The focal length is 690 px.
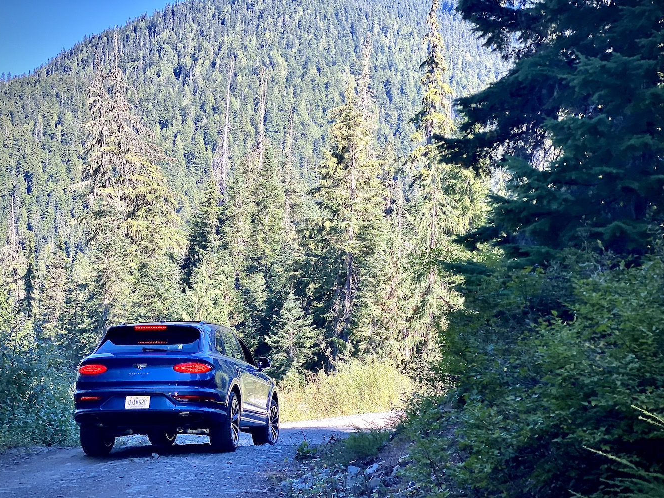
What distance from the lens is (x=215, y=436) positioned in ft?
32.4

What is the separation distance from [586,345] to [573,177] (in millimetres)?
4502

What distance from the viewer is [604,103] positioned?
376 inches

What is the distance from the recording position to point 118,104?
50.1 metres

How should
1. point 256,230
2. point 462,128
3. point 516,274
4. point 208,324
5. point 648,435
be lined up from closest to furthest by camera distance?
point 648,435
point 516,274
point 208,324
point 462,128
point 256,230

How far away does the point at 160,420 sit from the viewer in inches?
361

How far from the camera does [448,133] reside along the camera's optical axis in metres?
33.1

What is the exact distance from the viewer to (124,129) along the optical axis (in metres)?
50.0

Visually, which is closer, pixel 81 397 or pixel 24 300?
pixel 81 397

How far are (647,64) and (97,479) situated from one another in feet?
26.7

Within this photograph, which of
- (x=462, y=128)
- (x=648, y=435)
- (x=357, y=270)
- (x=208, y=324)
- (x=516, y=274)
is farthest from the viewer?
(x=357, y=270)

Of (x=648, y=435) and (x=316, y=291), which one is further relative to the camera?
(x=316, y=291)

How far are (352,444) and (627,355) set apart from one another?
530cm

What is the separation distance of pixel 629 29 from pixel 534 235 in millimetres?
2985

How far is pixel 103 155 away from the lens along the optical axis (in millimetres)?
49313

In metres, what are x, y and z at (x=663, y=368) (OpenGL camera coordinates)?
(2.11, -0.76, -4.41)

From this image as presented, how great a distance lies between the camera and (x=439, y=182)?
109 ft

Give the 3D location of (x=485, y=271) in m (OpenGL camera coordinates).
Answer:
(2.23, -0.32, -10.02)

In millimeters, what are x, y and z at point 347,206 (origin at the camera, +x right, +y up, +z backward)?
(863, 2389, -38578)

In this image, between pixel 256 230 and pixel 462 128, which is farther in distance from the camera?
pixel 256 230

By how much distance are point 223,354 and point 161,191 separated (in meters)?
42.8

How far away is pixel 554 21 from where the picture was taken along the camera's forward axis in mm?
10665

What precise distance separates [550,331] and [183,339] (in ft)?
18.0
